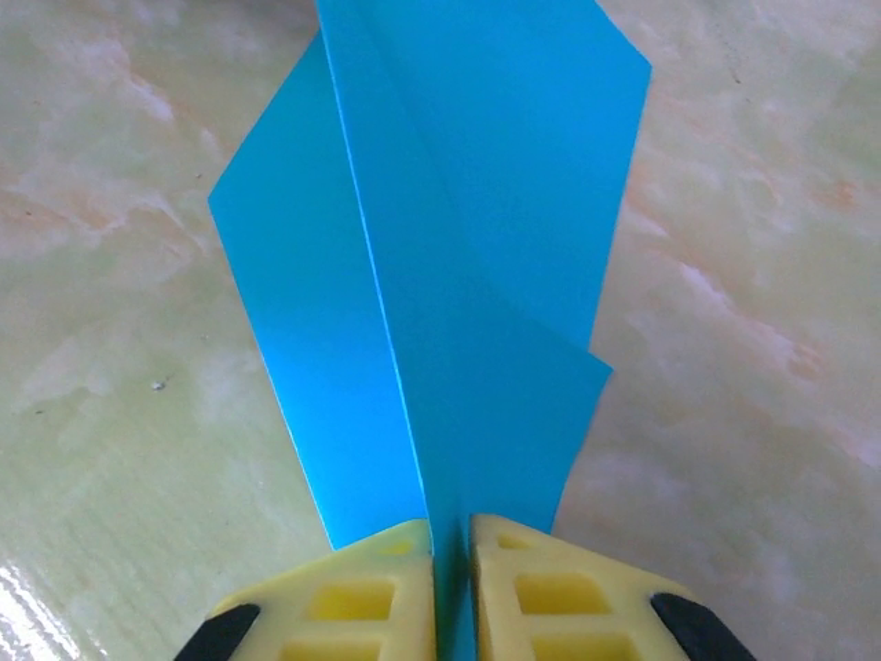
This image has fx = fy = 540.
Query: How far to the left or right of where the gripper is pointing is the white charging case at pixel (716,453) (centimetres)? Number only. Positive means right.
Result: can't see any white charging case
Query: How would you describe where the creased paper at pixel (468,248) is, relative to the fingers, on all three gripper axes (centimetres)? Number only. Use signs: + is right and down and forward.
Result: [0.4, -3.6, 5.8]
